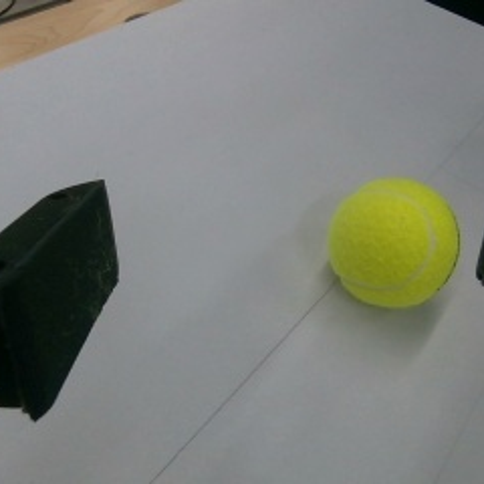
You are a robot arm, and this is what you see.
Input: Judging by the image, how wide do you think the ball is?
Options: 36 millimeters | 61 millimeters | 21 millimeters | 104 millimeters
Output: 61 millimeters
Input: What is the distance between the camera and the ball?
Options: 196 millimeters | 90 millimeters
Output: 196 millimeters
